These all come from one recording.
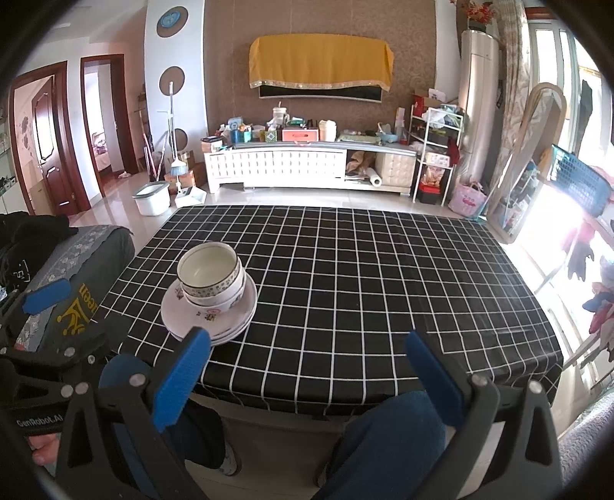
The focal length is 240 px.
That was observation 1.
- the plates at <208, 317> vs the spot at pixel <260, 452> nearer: the plates at <208, 317>
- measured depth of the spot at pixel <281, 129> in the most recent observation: 1.58 m
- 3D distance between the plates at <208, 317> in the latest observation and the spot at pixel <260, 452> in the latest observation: 0.42 m
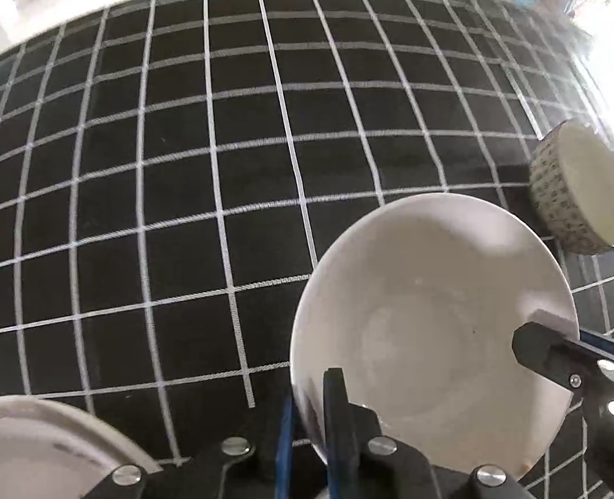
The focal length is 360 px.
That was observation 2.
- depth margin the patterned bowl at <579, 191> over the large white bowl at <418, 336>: 0.06 m
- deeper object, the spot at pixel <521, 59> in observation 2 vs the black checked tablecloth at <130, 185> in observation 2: the spot at pixel <521, 59> in observation 2
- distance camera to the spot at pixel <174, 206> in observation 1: 1.70 m
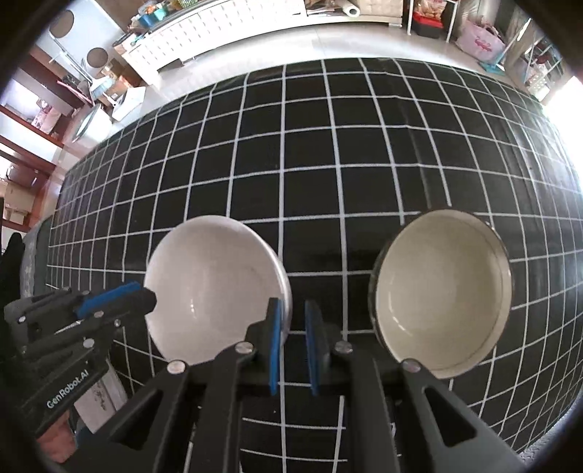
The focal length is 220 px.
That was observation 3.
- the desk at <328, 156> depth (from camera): 0.19 m
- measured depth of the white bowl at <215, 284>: 0.16 m
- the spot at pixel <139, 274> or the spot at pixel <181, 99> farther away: the spot at pixel <181, 99>
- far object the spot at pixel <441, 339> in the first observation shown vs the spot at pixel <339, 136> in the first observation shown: the spot at pixel <339, 136> in the first observation shown
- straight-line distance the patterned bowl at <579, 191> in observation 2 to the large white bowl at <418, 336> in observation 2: 0.18 m
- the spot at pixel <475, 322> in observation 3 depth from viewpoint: 0.11 m
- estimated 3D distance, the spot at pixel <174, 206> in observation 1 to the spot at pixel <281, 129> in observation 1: 1.09 m
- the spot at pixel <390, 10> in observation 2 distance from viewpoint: 0.29 m
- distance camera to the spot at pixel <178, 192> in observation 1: 1.70 m
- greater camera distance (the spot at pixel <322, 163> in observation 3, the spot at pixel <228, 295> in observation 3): the spot at pixel <322, 163> in observation 3
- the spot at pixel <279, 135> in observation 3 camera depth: 0.21 m
